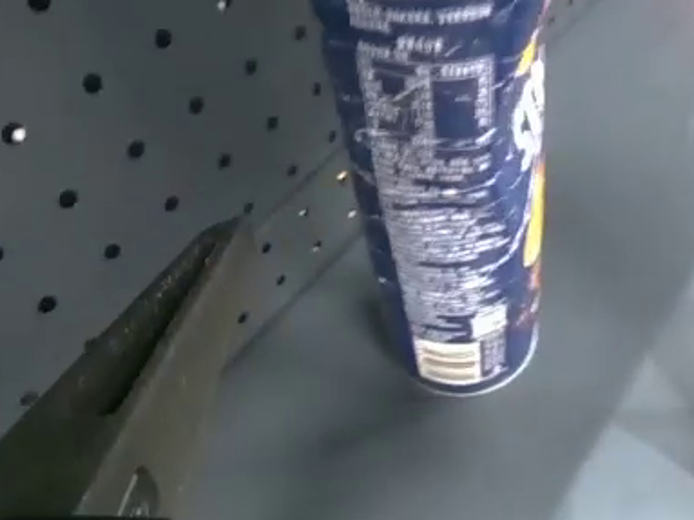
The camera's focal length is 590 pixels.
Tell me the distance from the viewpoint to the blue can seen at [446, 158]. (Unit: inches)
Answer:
That's 6.4 inches.
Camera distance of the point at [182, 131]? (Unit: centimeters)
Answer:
It's roughly 20.4 centimeters from the lens.
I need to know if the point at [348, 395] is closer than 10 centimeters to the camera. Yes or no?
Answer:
No
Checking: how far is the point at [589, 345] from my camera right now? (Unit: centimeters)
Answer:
26.0 centimeters from the camera.
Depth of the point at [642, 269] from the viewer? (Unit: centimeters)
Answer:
It's roughly 28.2 centimeters from the lens.
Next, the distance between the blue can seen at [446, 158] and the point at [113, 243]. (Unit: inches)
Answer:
Roughly 4.5 inches in a straight line.
